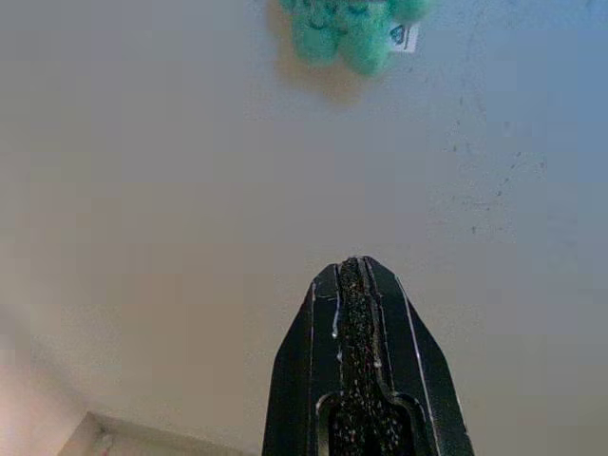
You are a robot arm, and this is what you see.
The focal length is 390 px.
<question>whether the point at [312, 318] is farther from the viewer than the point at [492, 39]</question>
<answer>Nope.</answer>
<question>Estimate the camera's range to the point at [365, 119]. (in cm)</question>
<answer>About 25.8cm.</answer>
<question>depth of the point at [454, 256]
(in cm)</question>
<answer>About 31.0cm.</answer>
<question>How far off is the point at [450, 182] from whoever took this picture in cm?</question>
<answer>About 27.1cm.</answer>
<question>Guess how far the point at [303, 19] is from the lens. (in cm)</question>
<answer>About 20.7cm.</answer>
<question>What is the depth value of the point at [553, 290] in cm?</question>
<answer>About 30.2cm.</answer>
